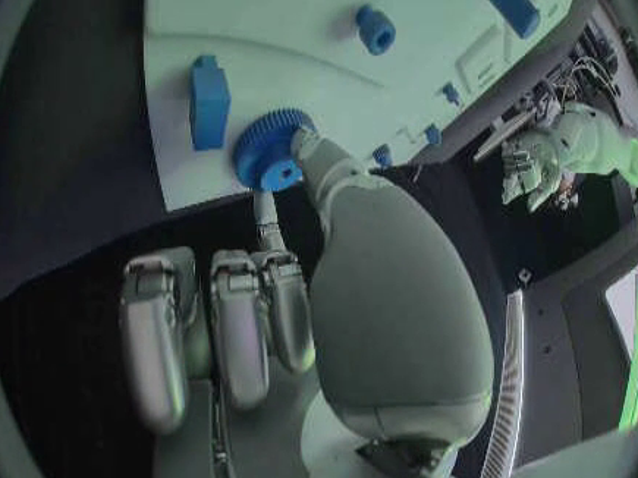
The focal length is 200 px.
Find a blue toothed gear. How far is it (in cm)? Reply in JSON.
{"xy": [263, 159], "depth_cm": 11.8}
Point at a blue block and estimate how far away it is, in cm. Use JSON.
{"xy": [209, 110], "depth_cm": 5.6}
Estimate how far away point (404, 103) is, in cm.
16.5
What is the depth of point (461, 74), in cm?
15.3
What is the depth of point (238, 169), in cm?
11.7
